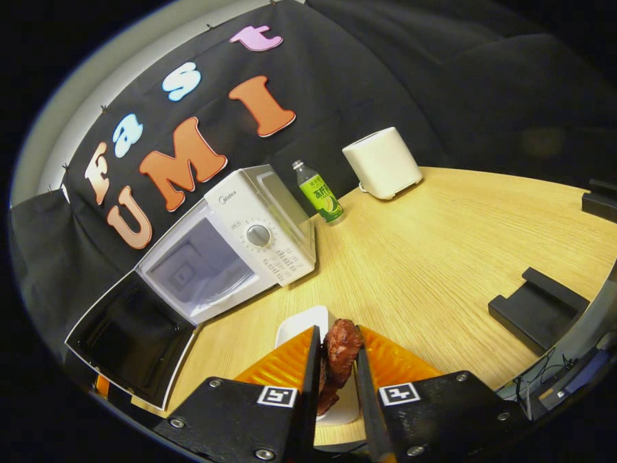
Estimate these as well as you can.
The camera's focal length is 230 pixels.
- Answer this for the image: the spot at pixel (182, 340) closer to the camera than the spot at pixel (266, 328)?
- no
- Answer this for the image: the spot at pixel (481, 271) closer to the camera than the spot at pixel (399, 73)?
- yes
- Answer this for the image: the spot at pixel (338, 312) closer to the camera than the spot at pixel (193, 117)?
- yes
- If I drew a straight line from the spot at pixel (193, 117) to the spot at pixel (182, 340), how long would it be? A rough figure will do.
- around 88cm
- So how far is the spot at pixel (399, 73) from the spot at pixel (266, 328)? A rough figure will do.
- around 103cm
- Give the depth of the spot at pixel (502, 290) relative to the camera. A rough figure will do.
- around 13cm
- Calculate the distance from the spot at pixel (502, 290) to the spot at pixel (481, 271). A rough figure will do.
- around 4cm
